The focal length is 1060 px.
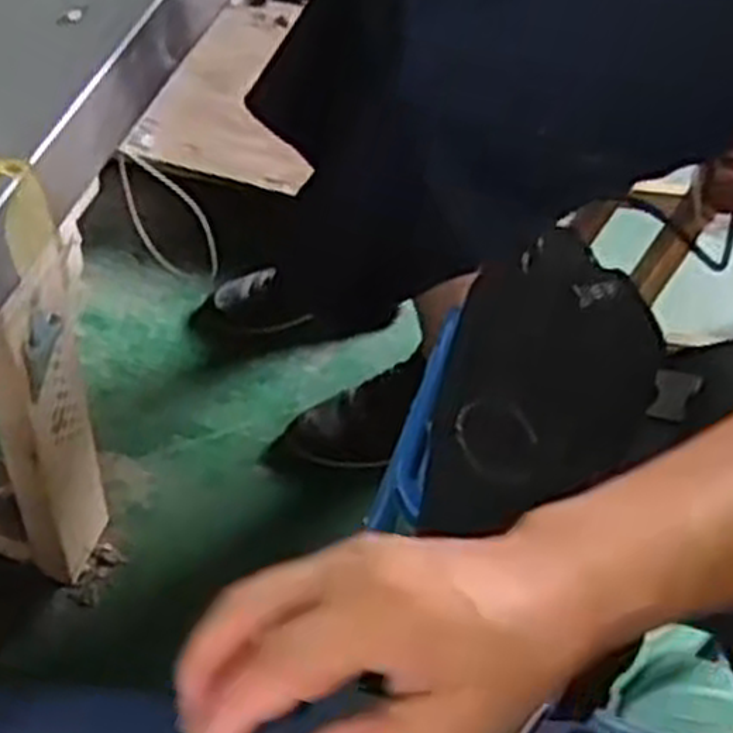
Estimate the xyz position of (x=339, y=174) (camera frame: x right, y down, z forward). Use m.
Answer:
(-0.035, -0.201, 1.187)

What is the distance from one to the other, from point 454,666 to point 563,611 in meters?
0.049

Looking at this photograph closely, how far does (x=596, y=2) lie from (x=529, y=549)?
2.218 ft

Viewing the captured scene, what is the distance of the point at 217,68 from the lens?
1704 mm

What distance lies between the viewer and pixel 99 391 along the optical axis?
1.371 meters

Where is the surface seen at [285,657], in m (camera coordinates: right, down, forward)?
(-0.026, 0.094, 0.337)

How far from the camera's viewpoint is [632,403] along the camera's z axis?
2.392ft

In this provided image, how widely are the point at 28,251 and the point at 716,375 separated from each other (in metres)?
0.443

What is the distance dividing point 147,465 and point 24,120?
602mm

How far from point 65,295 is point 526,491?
0.445m

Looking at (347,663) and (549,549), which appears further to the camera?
(549,549)

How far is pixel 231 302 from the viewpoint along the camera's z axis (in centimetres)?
147.3

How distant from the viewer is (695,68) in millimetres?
959

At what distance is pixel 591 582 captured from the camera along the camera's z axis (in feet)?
1.245

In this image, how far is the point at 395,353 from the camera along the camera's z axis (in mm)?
1423

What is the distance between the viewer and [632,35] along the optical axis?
3.086ft

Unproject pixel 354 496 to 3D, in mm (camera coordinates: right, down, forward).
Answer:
(-17, 162, 1310)

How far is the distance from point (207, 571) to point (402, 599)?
0.921 meters

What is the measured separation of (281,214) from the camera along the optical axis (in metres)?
1.298
